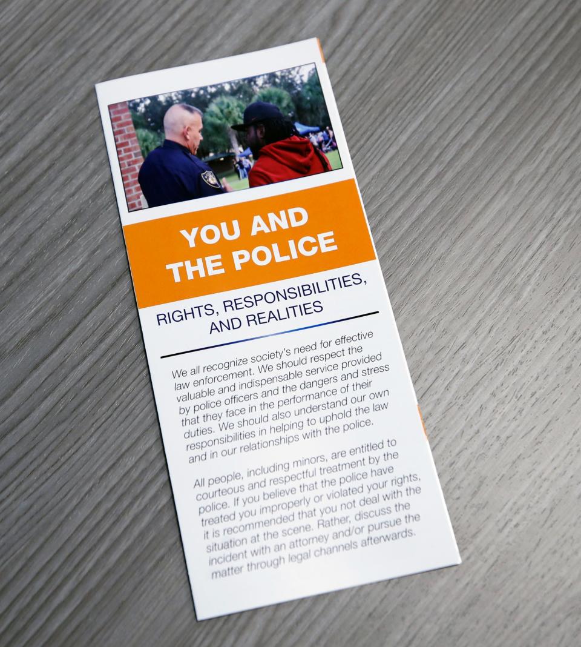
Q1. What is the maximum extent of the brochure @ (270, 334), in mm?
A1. 203mm.

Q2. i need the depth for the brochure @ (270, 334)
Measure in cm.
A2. 34cm.

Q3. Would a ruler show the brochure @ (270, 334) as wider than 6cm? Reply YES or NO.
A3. YES.

